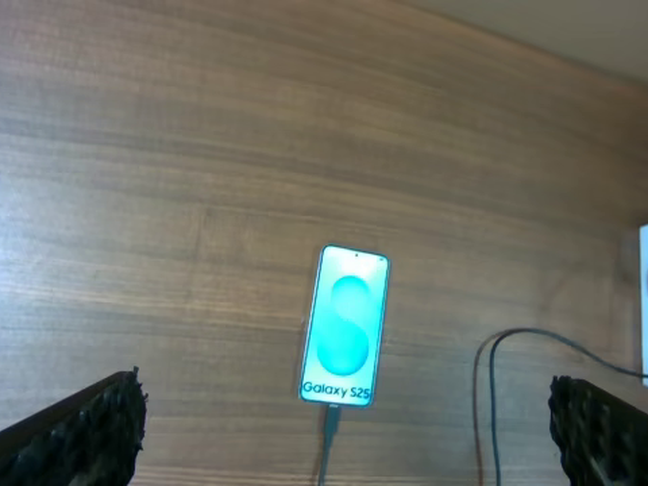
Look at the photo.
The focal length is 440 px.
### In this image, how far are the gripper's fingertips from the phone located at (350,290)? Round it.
13 inches away.

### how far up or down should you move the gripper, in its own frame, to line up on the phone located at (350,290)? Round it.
You'd move 6 inches down.

